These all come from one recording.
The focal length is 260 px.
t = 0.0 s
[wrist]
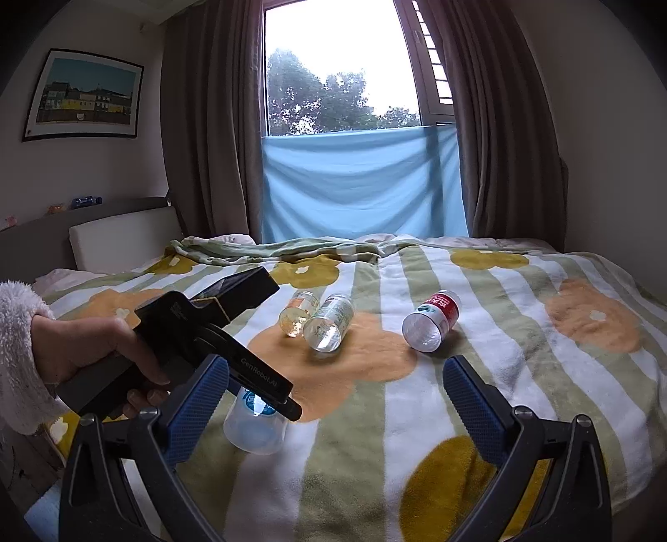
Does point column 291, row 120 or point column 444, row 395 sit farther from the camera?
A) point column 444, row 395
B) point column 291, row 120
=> B) point column 291, row 120
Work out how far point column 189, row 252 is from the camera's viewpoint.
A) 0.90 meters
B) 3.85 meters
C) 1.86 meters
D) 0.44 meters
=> A) 0.90 meters
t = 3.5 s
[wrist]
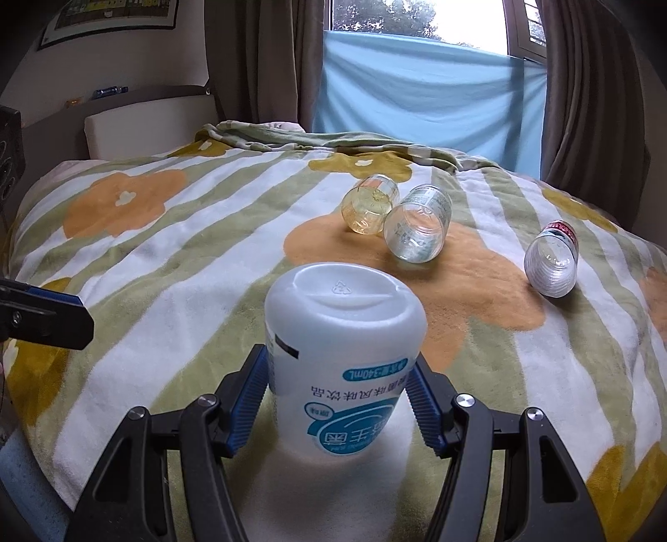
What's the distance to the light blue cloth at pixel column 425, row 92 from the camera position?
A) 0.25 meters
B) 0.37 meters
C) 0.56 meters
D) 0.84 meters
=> D) 0.84 meters
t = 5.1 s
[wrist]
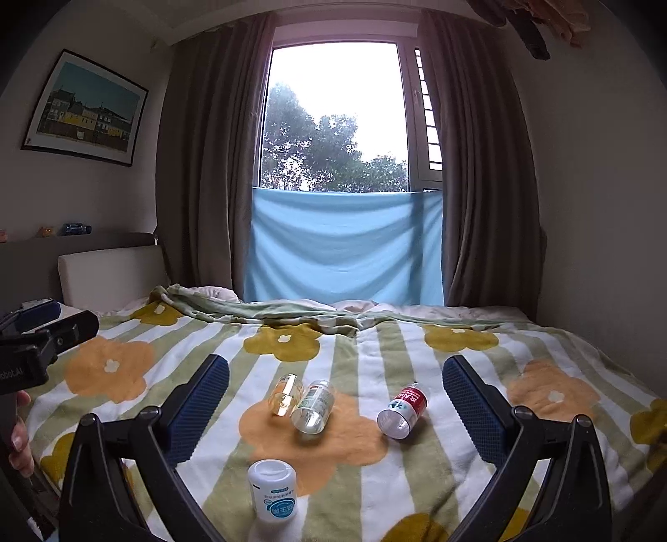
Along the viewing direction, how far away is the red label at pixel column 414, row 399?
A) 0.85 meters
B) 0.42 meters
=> B) 0.42 meters
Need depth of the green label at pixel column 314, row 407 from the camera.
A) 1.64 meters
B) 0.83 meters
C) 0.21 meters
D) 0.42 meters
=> D) 0.42 meters
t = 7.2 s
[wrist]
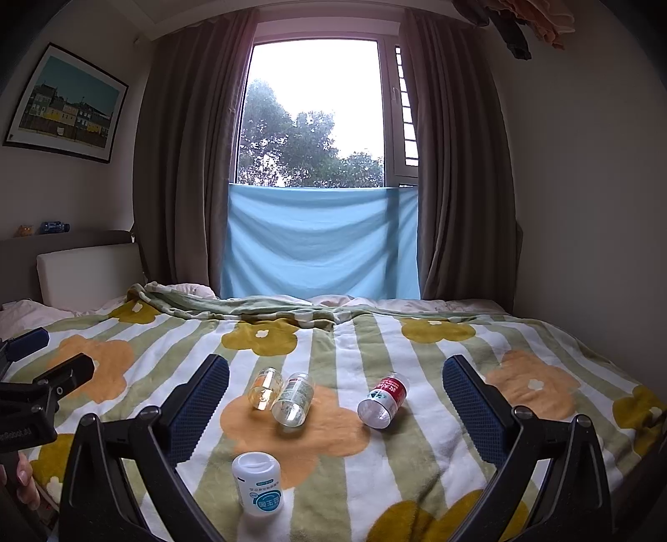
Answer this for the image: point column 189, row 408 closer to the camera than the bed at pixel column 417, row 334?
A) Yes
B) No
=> A) Yes
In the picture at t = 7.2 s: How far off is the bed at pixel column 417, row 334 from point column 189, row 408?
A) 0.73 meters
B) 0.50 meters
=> A) 0.73 meters
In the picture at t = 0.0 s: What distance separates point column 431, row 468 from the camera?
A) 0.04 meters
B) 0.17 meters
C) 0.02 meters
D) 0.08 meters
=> B) 0.17 meters
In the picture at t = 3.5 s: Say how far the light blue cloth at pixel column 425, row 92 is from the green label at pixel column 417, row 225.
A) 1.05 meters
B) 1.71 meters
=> A) 1.05 meters
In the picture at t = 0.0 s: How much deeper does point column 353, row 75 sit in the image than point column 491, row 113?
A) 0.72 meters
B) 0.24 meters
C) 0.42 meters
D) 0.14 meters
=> B) 0.24 meters
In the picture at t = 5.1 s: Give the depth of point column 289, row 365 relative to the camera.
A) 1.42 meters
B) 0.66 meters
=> B) 0.66 meters
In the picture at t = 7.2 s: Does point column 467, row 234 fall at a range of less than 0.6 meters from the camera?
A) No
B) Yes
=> A) No
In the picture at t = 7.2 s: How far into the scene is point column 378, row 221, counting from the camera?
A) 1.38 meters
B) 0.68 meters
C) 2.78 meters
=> A) 1.38 meters
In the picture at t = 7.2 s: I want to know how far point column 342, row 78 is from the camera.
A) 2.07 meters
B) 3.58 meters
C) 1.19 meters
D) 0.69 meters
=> C) 1.19 meters
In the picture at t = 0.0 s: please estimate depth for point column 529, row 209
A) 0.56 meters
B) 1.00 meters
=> B) 1.00 meters
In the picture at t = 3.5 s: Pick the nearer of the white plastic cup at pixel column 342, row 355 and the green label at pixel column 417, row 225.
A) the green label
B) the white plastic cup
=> B) the white plastic cup
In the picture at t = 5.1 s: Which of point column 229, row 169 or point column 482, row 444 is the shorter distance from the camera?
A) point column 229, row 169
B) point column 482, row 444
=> B) point column 482, row 444
